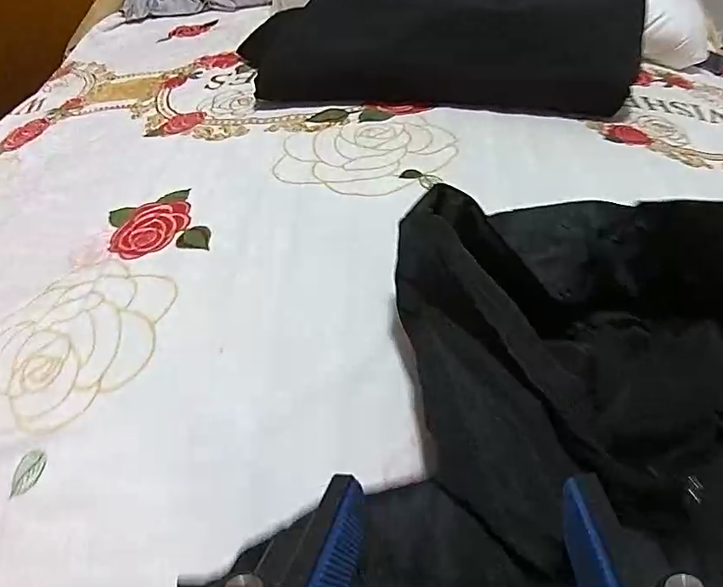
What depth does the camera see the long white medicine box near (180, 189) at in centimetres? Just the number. not found
Find a rose-print bed sheet and give the pixel. (128, 294)
Estimate the true distance between the spot at (483, 275) and the spot at (450, 534). (in centimetres) Just the number. 14.3
How far does the spot at (468, 261) sit from the folded black garment near (460, 39) in centimetres? Just the number. 43.4
